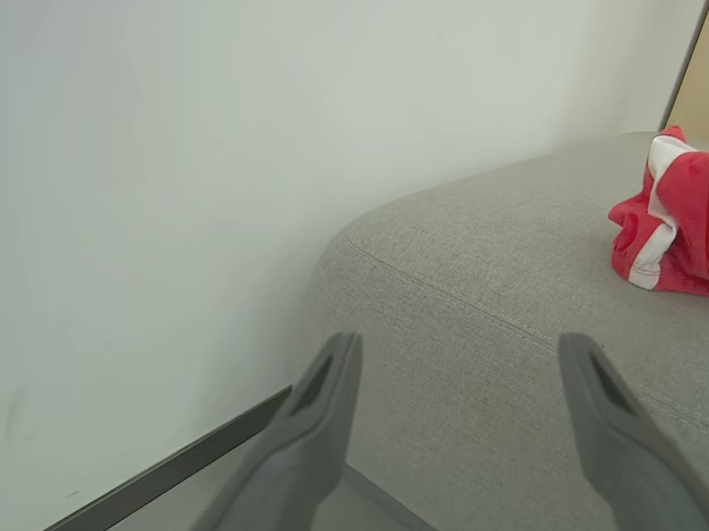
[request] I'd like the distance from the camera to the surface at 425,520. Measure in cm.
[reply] 42.0
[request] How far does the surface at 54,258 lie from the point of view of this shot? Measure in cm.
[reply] 41.0
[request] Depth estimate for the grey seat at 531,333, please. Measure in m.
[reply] 0.335
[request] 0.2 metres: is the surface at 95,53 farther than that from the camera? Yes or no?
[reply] Yes.
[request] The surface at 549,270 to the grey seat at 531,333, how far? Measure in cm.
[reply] 6.1
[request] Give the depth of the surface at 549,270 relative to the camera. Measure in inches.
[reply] 14.5
